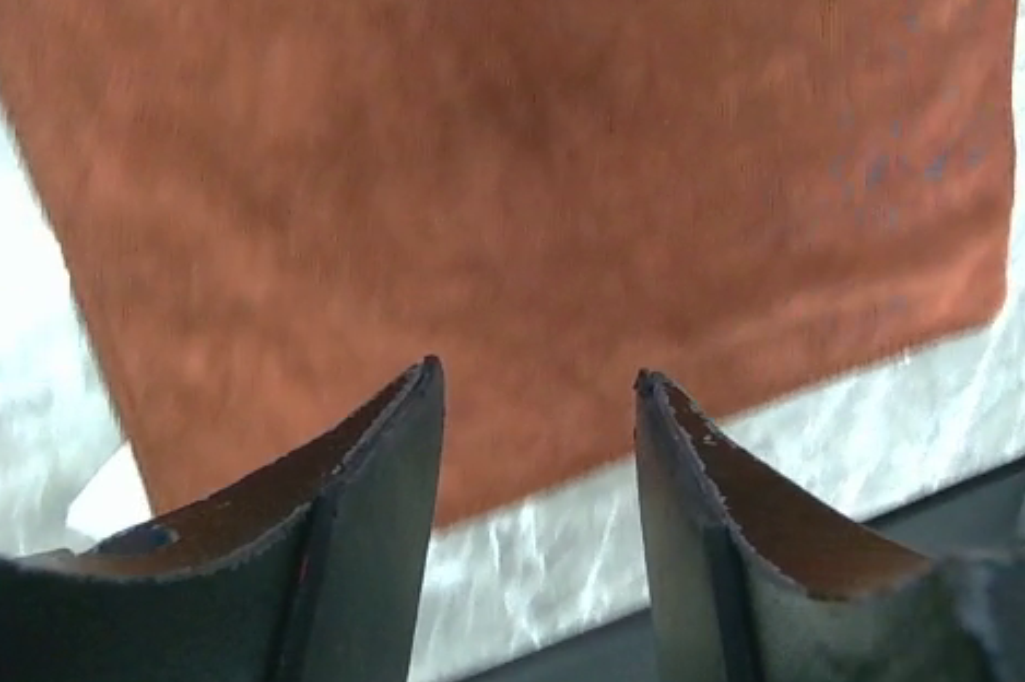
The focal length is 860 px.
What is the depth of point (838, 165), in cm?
29.1
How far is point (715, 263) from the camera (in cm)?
28.3
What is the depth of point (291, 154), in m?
0.225
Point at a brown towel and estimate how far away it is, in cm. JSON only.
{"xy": [554, 71], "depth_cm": 23.9}
